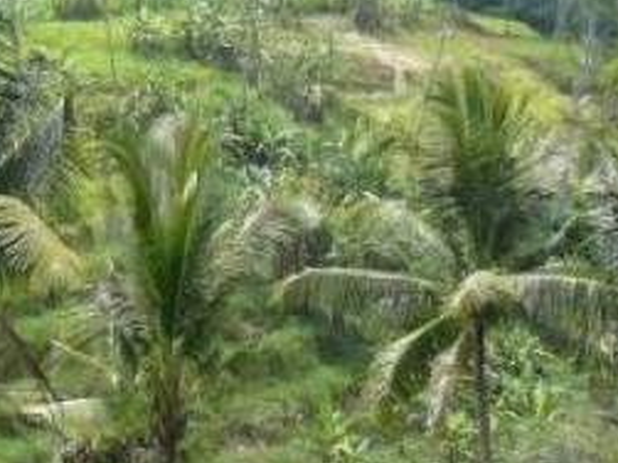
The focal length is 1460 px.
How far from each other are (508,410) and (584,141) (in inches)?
557

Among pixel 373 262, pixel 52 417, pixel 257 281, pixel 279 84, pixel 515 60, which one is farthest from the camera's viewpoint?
pixel 515 60

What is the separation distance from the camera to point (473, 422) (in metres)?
28.9

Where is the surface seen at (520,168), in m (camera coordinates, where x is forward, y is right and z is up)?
(17.29, 2.51, 0.74)

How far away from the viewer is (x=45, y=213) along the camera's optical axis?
12.2 metres

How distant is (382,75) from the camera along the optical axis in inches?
2232

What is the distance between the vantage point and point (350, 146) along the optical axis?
4171 cm

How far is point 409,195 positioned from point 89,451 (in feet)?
37.0

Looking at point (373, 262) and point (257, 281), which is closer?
point (373, 262)

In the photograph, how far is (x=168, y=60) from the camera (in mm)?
51247

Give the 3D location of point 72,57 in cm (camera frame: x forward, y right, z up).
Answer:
(4668, -757, 556)

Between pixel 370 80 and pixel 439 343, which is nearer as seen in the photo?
pixel 439 343

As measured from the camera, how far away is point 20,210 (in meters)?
10.3

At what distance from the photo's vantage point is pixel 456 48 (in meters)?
63.4

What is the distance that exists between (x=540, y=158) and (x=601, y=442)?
15.9 metres

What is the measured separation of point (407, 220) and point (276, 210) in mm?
2891

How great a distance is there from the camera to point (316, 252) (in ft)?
116

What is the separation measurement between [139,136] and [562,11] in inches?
2391

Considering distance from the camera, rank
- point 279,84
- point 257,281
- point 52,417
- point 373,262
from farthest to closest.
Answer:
point 279,84
point 257,281
point 373,262
point 52,417

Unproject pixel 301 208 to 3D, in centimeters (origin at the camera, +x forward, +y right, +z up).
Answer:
(1459, -7, 23)

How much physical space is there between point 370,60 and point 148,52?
1042cm

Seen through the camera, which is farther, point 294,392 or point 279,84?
point 279,84

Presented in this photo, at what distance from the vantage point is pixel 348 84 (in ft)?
179
